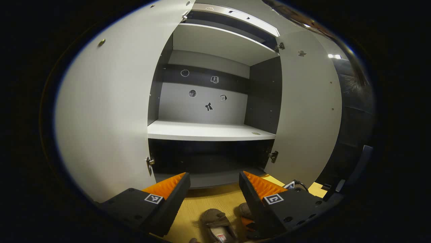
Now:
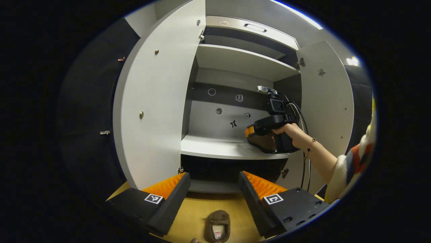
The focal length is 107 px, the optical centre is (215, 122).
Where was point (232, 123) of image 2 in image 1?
[207, 106]
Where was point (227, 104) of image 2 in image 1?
[201, 85]
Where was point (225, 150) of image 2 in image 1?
[201, 132]
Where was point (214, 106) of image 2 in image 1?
[187, 87]
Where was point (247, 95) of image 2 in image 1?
[223, 76]
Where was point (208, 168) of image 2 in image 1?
[184, 158]
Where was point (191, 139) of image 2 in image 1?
[160, 123]
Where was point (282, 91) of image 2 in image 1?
[259, 74]
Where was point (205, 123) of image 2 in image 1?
[177, 106]
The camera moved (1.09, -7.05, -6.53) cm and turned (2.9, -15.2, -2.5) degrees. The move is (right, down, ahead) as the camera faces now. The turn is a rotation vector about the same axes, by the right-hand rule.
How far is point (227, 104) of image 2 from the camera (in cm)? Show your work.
Match in image 1: (201, 85)
Lens distortion: too large to triangulate
Estimated depth ~ 60.8 cm
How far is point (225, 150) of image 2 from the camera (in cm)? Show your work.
Match in image 1: (201, 132)
Lens distortion: too large to triangulate
Estimated depth ~ 40.0 cm
